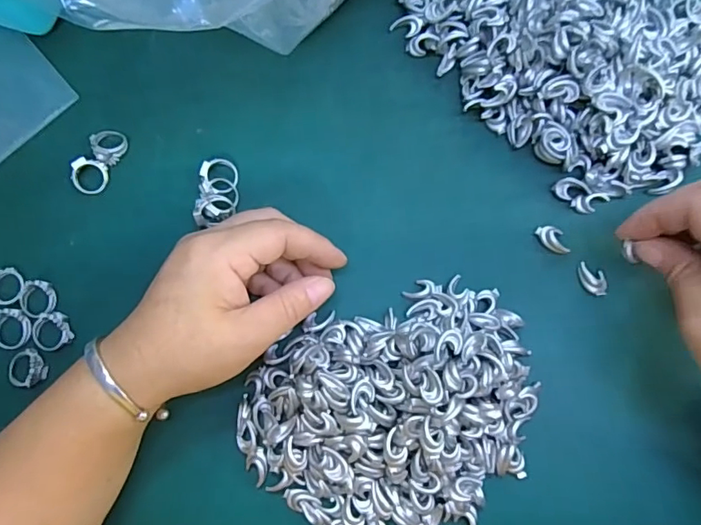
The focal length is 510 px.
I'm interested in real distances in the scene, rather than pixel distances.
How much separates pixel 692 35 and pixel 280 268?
27.1 centimetres

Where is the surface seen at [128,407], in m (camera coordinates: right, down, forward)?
(-0.105, 0.069, 0.228)

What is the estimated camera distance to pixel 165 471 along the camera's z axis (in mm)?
272

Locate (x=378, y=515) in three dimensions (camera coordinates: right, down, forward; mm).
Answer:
(14, 133, 258)

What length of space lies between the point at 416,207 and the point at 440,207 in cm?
1.4

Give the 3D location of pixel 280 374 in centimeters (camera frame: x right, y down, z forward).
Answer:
(-4.0, 6.4, 27.8)

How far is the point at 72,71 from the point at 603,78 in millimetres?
321

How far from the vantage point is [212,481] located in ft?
0.889

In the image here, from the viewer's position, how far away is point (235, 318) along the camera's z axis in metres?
0.234

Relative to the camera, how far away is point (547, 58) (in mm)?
305

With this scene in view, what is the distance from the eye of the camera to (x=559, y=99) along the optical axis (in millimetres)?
303

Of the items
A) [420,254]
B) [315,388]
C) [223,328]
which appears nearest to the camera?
[223,328]

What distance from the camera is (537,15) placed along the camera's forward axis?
314 mm

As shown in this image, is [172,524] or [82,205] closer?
[172,524]

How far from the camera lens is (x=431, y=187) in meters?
0.308

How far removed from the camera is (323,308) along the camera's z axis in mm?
291

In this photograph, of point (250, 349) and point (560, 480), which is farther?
point (560, 480)

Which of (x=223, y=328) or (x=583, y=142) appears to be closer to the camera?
(x=223, y=328)

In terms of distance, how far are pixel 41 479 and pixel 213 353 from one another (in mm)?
96

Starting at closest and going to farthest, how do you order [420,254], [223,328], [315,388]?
[223,328] → [315,388] → [420,254]

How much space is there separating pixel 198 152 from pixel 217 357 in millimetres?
141

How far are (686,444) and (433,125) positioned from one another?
226 mm

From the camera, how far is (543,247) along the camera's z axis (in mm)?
299
